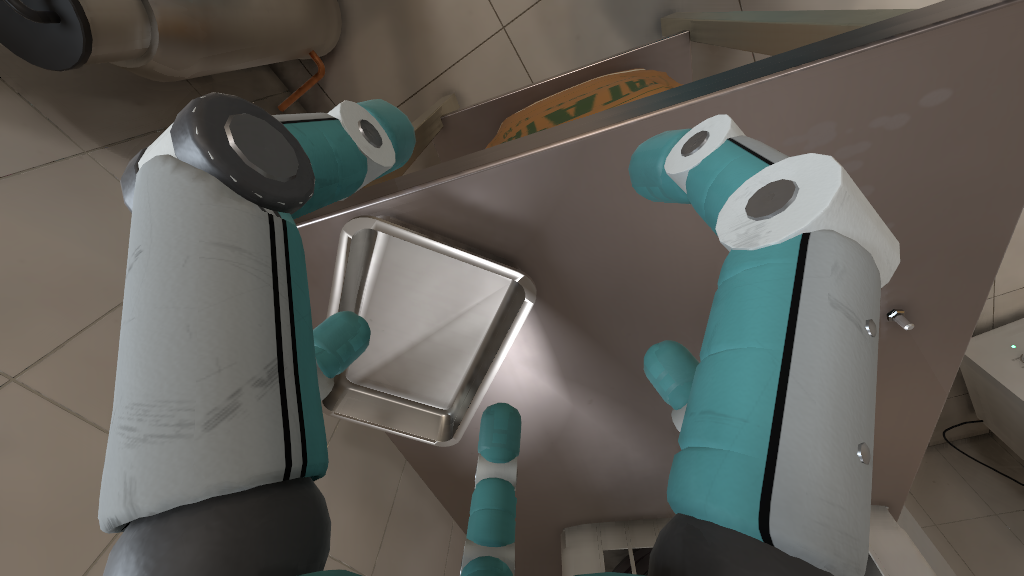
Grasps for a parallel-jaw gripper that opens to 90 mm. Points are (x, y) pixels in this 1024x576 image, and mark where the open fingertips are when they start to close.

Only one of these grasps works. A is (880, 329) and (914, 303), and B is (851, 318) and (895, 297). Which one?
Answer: A

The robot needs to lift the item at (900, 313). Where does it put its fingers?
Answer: [[874, 325], [919, 306]]

